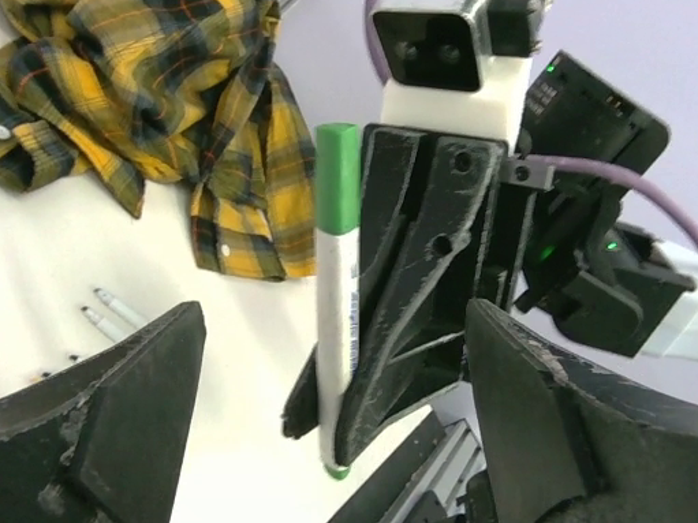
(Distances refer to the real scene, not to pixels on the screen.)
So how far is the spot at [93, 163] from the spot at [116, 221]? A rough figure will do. About 5 centimeters.
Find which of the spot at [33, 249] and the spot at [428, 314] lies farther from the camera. The spot at [33, 249].
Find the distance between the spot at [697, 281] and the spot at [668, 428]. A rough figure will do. About 28 centimeters.
